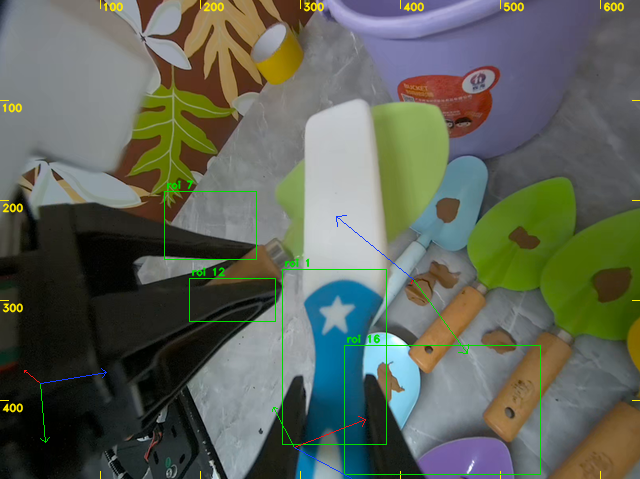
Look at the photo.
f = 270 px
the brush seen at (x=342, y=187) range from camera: 11.0 cm.
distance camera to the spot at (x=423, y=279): 27.4 cm.
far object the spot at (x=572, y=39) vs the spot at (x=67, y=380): The spot at (x=572, y=39).
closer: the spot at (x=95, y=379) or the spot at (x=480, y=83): The spot at (x=95, y=379).
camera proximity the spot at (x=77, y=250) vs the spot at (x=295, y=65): The spot at (x=77, y=250).
